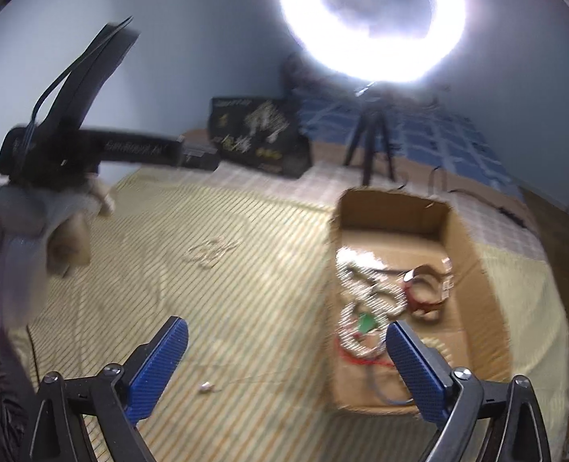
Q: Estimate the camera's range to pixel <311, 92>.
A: Roughly 1049 millimeters.
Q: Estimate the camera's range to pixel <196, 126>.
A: Roughly 712 millimeters.
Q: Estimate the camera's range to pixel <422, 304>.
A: Roughly 225 millimeters.
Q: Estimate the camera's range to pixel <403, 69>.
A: Roughly 281 millimeters.
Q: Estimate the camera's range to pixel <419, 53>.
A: Roughly 250 millimeters.
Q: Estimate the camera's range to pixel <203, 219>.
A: Roughly 380 millimeters.
